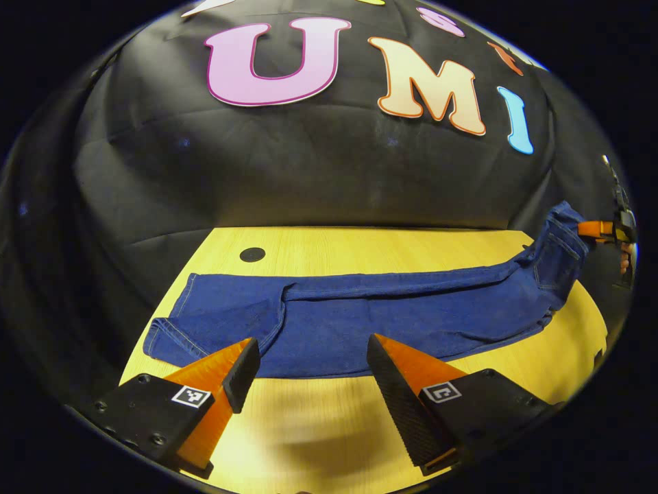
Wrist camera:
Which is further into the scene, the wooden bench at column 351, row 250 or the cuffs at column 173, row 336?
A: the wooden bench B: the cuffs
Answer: A: the wooden bench
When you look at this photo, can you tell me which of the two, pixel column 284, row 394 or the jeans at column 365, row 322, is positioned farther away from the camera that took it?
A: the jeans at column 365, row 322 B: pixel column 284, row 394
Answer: A: the jeans at column 365, row 322
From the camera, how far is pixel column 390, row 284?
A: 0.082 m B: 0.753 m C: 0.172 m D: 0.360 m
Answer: D: 0.360 m
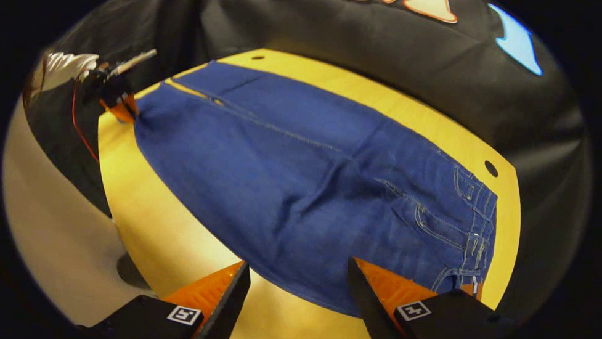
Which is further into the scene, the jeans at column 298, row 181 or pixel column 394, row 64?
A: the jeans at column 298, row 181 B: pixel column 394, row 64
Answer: B: pixel column 394, row 64
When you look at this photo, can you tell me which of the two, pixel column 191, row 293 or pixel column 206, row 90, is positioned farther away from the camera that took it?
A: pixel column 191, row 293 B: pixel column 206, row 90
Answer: B: pixel column 206, row 90
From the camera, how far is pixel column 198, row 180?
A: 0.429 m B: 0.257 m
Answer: B: 0.257 m
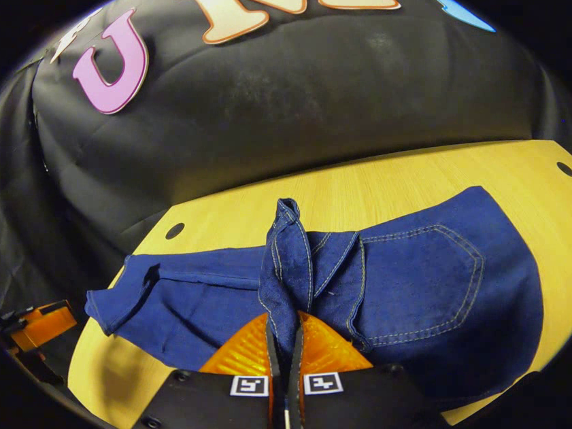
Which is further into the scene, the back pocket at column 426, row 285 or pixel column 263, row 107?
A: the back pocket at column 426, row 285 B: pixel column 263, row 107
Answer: B: pixel column 263, row 107
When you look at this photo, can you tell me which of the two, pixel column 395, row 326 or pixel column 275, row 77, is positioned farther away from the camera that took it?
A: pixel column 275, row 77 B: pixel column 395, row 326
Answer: A: pixel column 275, row 77
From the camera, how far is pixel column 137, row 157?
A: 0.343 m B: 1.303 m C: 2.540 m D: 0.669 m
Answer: A: 0.343 m
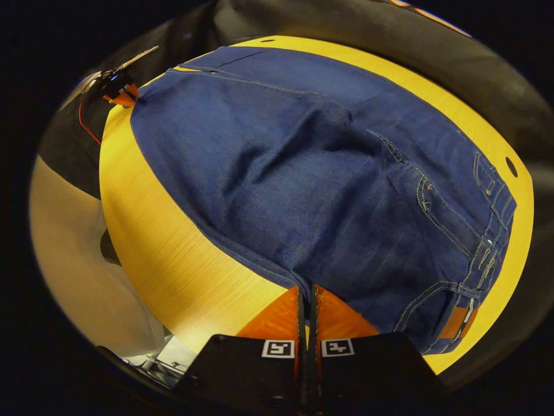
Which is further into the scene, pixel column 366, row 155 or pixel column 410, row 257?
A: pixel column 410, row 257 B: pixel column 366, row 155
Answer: B: pixel column 366, row 155
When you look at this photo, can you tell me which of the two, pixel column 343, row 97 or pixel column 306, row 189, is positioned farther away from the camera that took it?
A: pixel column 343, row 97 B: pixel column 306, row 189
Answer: A: pixel column 343, row 97
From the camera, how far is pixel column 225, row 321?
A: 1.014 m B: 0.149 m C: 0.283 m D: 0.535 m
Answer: B: 0.149 m
